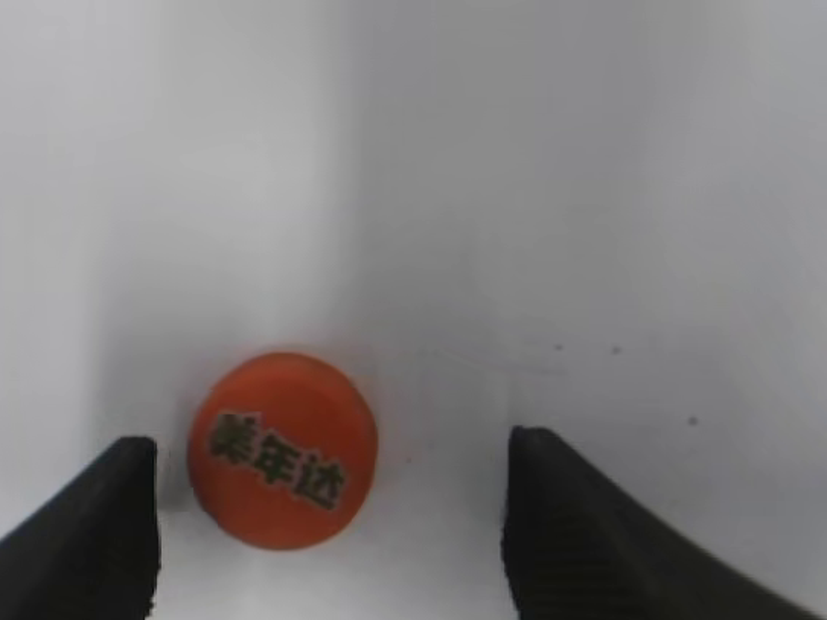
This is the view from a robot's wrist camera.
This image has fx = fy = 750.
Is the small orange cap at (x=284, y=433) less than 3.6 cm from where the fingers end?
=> Yes.
